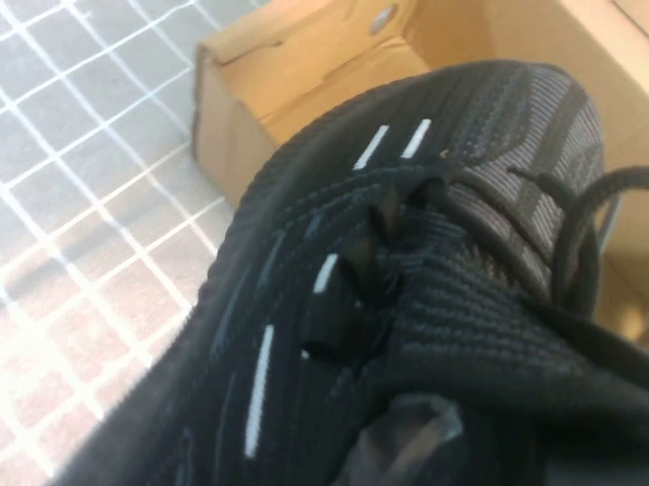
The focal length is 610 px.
[request] Compare the depth of the spot at pixel (100,100) and the spot at pixel (554,38). Which is farther?
[reply] The spot at pixel (100,100)
[request] Compare the depth of the spot at pixel (533,26) and the spot at pixel (414,35). Which is farther?
[reply] The spot at pixel (414,35)
[request] Depth of the spot at pixel (25,221) from the viewer?
[reply] 39.7 cm
[request] Estimate the true distance between the spot at pixel (100,100) and the spot at pixel (77,299).
[reply] 14.6 cm
[request] What depth would a depth sensor at the camera report for the spot at pixel (77,299)?
[reply] 38.7 cm
[request] How far is the spot at pixel (533,26) away from the spot at pixel (25,221)?
[reply] 34.1 cm
[request] What's the depth to the spot at pixel (485,49)?
[reply] 40.6 cm
